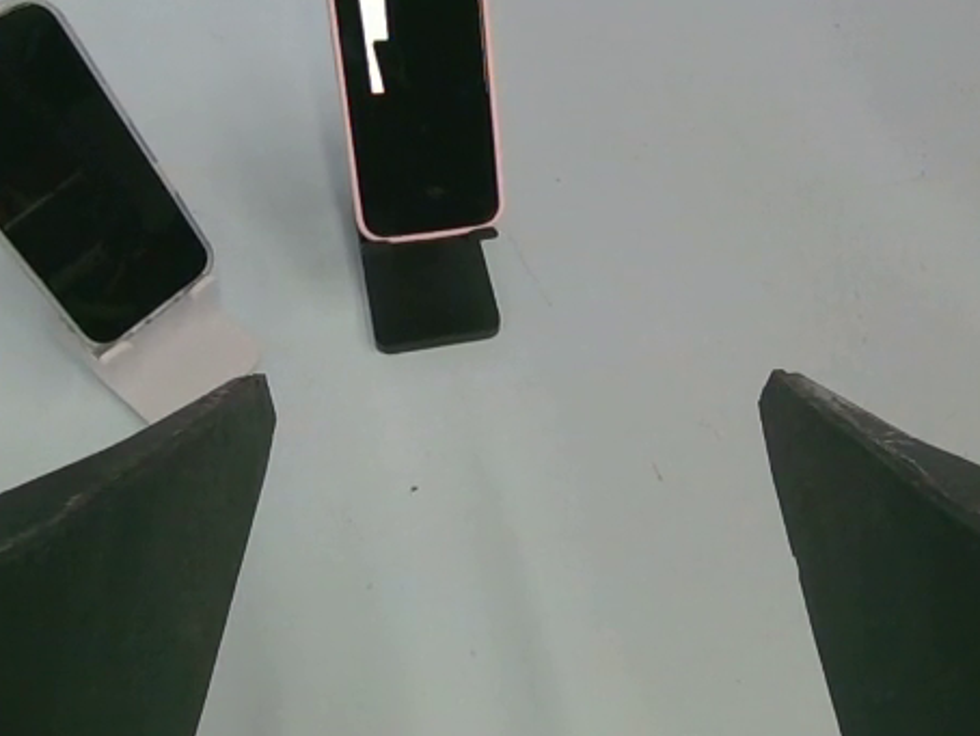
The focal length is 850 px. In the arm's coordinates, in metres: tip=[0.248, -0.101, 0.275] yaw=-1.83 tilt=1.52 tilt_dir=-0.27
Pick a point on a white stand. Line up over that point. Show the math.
White stand: at (191, 350)
Where the gripper would land: (480, 681)
Offset right in the image ≈ -0.158 m
Offset up in the image ≈ 0.159 m
Image right, in the arm's axes = (cos(yaw), sin(yaw)) = (cos(-1.83), sin(-1.83)) = (-0.256, -0.967)
Image up, in the arm's axes = (-sin(yaw), cos(yaw)) = (0.967, -0.256)
Move = offset right × image right + offset up × image up = -0.158 × (-0.256, -0.967) + 0.159 × (0.967, -0.256) = (0.194, 0.112) m
Goal = tip + move = (0.248, -0.101) + (0.194, 0.112) = (0.442, 0.011) m
Length of the move = √(0.194² + 0.112²) = 0.224 m
Lined up before moving (within 0.02 m)? 0.224 ≥ 0.02, so no
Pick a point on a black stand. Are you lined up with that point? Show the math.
Black stand: at (430, 296)
Where the gripper would land: (480, 681)
Offset right in the image ≈ -0.033 m
Offset up in the image ≈ 0.198 m
Image right, in the arm's axes = (cos(yaw), sin(yaw)) = (cos(-1.83), sin(-1.83)) = (-0.256, -0.967)
Image up, in the arm's axes = (-sin(yaw), cos(yaw)) = (0.967, -0.256)
Move = offset right × image right + offset up × image up = -0.033 × (-0.256, -0.967) + 0.198 × (0.967, -0.256) = (0.200, -0.019) m
Goal = tip + move = (0.248, -0.101) + (0.200, -0.019) = (0.448, -0.120) m
Length of the move = √(0.200² + (-0.019)²) = 0.201 m
Lined up (within 0.02 m)? 0.201 ≥ 0.02, so no
